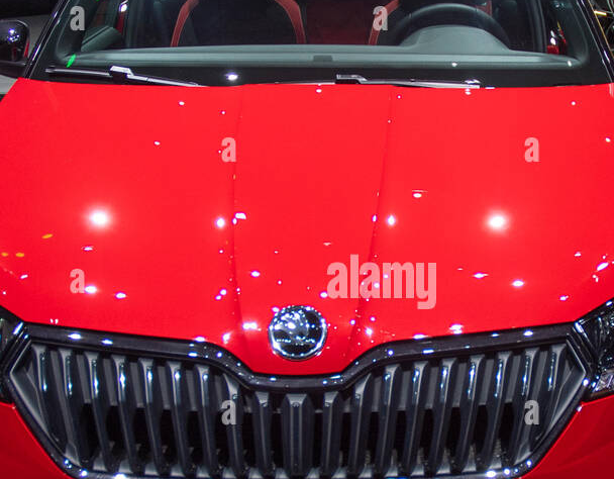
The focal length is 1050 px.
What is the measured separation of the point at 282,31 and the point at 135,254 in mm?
1207

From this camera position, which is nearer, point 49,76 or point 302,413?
point 302,413

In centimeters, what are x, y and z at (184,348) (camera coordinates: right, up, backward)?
(-17, -15, -143)

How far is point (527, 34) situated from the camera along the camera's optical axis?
103 inches

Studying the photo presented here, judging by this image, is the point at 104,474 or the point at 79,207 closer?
the point at 104,474

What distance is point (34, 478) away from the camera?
1.47m

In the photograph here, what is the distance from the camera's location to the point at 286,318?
144 centimetres

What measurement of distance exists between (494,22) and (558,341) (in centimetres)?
137

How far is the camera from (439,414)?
141 centimetres

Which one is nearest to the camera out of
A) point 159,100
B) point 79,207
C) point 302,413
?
point 302,413

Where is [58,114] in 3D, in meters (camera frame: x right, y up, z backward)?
(-0.47, 0.23, -2.05)

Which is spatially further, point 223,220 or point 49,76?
point 49,76

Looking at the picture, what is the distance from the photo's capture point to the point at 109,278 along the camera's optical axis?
5.00ft

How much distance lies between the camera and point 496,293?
1471 millimetres

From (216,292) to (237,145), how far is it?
0.45 meters

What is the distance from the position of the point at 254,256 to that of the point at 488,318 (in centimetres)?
35

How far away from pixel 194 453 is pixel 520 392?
46 cm

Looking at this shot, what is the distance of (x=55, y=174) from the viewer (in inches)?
71.4

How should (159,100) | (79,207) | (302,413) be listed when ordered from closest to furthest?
1. (302,413)
2. (79,207)
3. (159,100)

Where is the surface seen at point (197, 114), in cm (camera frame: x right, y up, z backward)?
(-20, 23, -200)

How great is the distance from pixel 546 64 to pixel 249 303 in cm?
110

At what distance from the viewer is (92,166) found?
71.8 inches

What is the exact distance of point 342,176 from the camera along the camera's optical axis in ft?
5.70
